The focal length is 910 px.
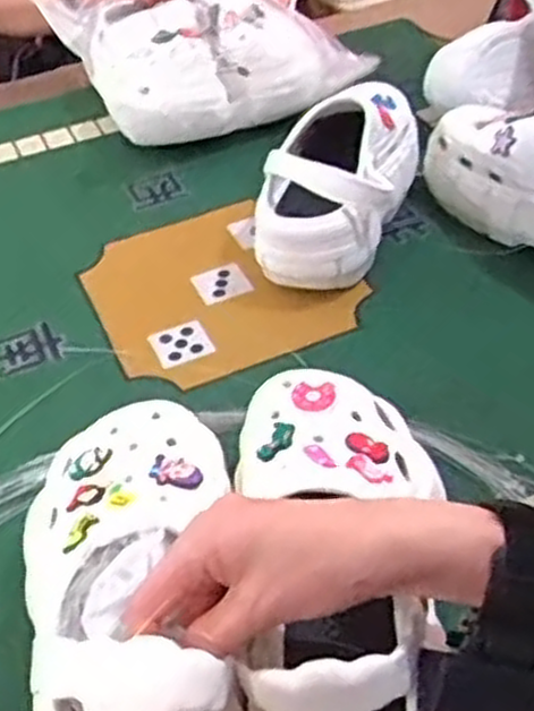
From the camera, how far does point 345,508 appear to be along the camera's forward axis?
1.312 ft

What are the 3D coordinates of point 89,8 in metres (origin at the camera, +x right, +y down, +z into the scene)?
(-0.197, -0.386, 1.007)

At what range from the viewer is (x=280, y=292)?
0.77 metres

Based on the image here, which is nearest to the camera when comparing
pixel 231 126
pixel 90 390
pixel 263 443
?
pixel 263 443

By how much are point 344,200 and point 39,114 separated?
1.691ft

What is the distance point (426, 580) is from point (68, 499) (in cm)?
23.0

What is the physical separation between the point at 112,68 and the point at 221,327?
0.37 meters

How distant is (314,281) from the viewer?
742 mm

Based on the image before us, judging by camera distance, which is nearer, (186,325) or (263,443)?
(263,443)

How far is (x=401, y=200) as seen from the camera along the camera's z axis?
0.83m

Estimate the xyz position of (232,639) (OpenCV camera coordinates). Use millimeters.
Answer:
(-15, 123, 395)

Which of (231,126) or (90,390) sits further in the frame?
(231,126)

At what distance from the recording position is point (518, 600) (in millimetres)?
385

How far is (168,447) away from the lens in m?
0.54

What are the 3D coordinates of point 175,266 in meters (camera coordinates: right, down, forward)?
(-0.082, -0.079, 0.808)

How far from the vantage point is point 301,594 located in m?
0.38

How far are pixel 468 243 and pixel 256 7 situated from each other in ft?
1.15

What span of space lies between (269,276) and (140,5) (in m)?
0.42

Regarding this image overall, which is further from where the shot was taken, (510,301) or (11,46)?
(11,46)

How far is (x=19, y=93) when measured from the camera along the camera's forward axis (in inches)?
42.80

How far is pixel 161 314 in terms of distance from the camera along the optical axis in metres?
0.76

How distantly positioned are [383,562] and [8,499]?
32.8 centimetres

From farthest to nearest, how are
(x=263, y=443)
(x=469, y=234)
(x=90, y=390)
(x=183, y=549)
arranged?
(x=469, y=234) > (x=90, y=390) > (x=263, y=443) > (x=183, y=549)
